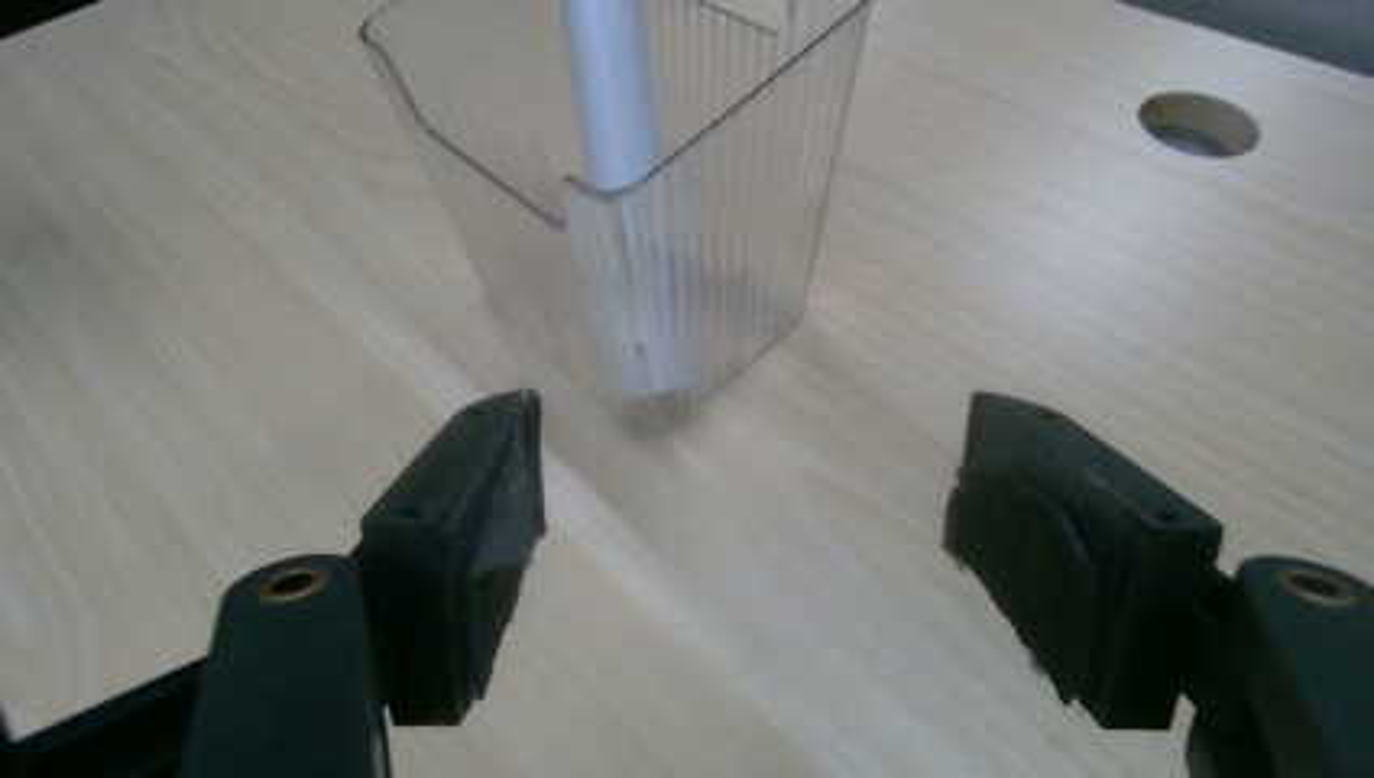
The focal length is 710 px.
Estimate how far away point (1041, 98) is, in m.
0.331
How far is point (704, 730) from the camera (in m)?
0.184
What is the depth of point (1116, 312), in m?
0.255
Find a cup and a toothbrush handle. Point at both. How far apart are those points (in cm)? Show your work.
Cup: at (649, 212), depth: about 15.3 cm
Toothbrush handle: at (610, 85), depth: about 19.5 cm
Offset in the image plane: about 4.8 cm
Depth offset = 19.5 - 15.3 = 4.2 cm
Straight-line distance = sqrt(offset in the image plane^2 + depth offset^2) = sqrt(4.8^2 + 4.2^2) = 6.4 cm
